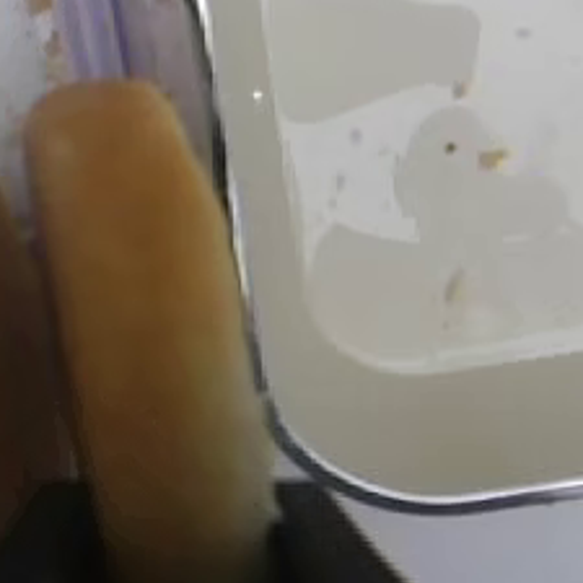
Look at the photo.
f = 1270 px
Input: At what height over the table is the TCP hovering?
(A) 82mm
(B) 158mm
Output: A
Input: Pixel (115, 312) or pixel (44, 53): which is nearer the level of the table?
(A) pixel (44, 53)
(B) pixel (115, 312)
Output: A
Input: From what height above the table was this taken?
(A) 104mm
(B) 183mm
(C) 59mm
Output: B
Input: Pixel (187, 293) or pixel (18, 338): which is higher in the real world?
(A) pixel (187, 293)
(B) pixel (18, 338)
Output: A
